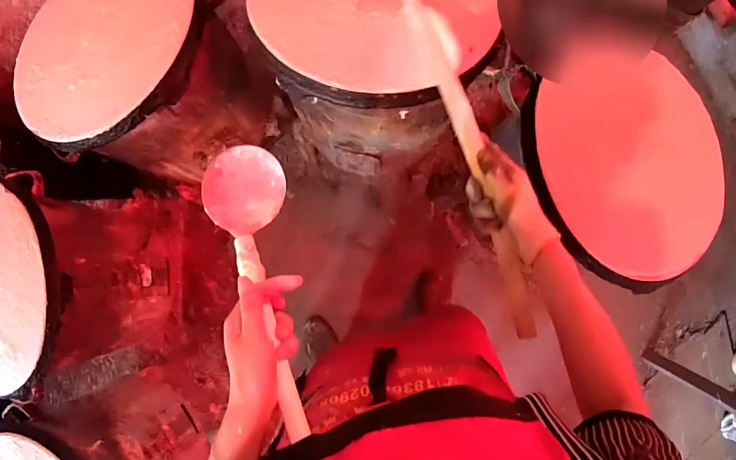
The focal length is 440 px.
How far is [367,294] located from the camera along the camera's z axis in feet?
4.58

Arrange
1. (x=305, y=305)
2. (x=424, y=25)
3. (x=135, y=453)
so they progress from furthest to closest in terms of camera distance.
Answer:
(x=305, y=305) → (x=135, y=453) → (x=424, y=25)

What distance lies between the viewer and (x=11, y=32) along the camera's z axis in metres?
0.86

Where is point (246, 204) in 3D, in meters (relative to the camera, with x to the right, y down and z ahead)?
(-0.138, -0.030, 0.480)

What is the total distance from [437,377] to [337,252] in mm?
980

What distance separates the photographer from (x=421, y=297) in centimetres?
131.1

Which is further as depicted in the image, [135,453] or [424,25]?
[135,453]

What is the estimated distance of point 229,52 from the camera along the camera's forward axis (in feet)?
2.45

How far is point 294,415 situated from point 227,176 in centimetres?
26.5

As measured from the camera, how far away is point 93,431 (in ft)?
2.15

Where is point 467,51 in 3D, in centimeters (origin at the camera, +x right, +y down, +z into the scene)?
(14.0, -24.6, 55.1)

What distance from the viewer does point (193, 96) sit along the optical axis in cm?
66.0

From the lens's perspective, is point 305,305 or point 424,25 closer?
point 424,25

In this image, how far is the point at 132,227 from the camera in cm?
88.3

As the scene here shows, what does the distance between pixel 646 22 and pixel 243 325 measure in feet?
3.32

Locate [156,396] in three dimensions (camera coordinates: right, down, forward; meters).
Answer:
(-0.512, 0.406, 0.916)

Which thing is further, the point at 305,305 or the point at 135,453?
the point at 305,305

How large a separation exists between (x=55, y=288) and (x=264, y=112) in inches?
25.21

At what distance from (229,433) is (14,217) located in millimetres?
530

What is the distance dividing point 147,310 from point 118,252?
0.597 feet

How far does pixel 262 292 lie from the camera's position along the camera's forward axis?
401 millimetres

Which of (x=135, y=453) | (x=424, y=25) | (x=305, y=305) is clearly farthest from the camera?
(x=305, y=305)

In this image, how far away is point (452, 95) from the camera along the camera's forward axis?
1.772 feet
